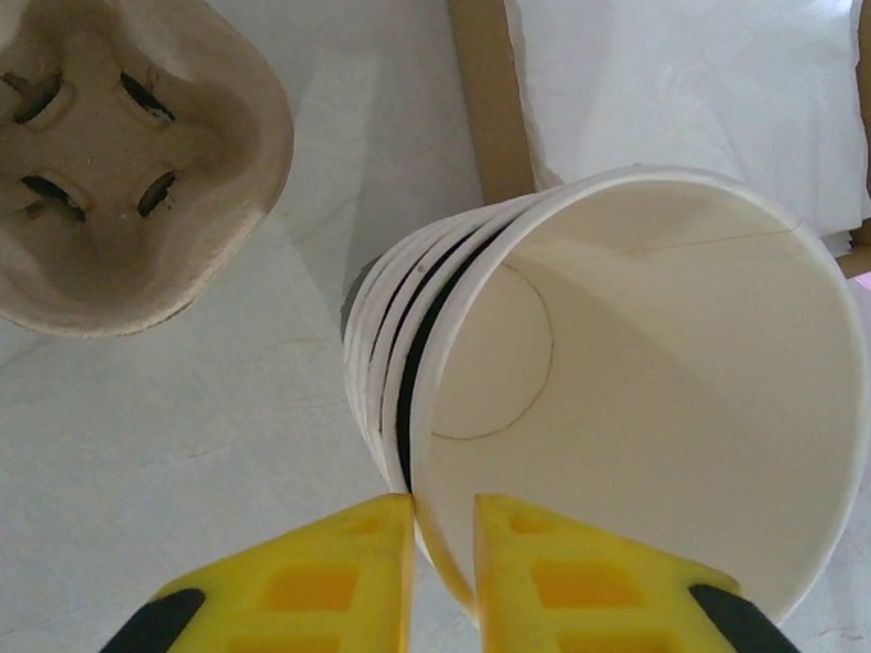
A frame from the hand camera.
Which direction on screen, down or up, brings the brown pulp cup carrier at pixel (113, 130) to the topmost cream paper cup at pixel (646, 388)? down
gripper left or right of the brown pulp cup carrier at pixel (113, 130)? right
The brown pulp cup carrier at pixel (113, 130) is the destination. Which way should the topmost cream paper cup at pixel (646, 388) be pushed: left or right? left
